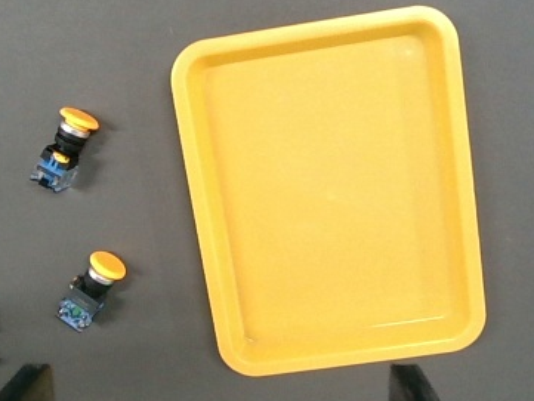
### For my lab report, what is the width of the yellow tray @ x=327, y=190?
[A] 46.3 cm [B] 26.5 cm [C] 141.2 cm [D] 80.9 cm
[B] 26.5 cm

